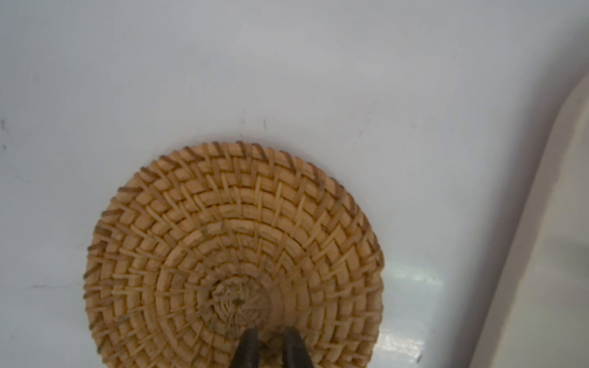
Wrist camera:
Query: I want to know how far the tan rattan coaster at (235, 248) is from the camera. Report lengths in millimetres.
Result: 93 mm
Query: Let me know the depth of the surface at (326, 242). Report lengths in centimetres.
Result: 9.5 cm
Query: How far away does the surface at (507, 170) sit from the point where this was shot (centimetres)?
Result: 10.0 cm
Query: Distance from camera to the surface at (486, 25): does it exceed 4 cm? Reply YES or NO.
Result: YES
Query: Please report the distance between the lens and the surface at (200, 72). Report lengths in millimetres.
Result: 90 mm
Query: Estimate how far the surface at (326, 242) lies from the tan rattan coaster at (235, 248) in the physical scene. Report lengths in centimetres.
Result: 3.1 cm
